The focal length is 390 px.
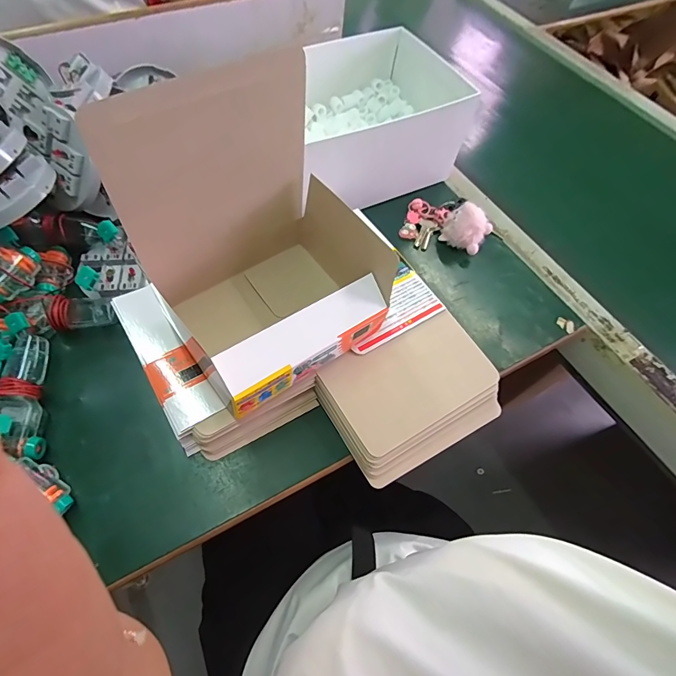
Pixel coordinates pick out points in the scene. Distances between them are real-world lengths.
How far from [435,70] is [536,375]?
106.6 cm

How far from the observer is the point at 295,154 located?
357 millimetres

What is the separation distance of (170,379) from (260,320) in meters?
0.107

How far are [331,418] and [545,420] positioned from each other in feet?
4.046

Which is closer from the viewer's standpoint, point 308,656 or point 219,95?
point 308,656

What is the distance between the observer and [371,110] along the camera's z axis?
2.015 ft

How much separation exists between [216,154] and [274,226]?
0.096m

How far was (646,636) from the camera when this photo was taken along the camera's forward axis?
0.157 metres

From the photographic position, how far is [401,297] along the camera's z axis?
0.450 m

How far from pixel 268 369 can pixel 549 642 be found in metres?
0.240

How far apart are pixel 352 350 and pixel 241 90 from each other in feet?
0.777

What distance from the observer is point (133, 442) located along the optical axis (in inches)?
14.42

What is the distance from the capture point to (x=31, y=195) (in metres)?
0.377

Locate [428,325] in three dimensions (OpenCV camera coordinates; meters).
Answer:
(0.097, -0.012, 0.436)

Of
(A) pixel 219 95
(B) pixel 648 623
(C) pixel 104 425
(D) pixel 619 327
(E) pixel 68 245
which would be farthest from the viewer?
(D) pixel 619 327

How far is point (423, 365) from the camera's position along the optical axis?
0.413m

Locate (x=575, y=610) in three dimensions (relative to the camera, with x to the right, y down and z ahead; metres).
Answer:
(0.104, 0.120, 0.172)

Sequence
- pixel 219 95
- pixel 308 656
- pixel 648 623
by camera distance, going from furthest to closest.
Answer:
pixel 219 95 > pixel 308 656 > pixel 648 623

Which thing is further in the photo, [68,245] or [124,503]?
[68,245]

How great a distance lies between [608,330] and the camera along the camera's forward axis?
49.5cm

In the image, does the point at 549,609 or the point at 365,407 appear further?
the point at 365,407

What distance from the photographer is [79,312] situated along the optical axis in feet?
1.314

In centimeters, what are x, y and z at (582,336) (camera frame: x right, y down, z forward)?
(29.6, 0.0, 50.5)
